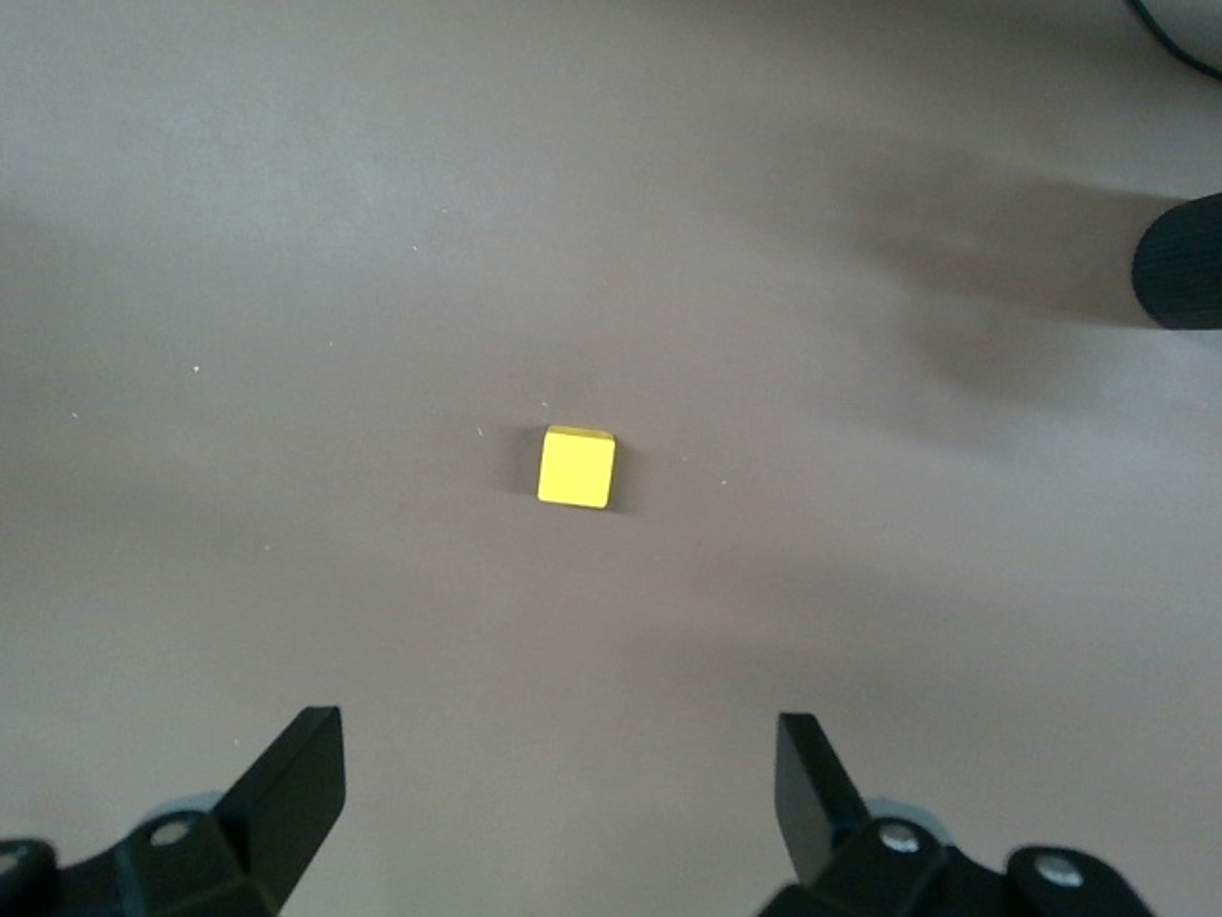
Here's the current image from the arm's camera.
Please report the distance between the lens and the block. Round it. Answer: About 21 in
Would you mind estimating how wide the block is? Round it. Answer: About 2 in
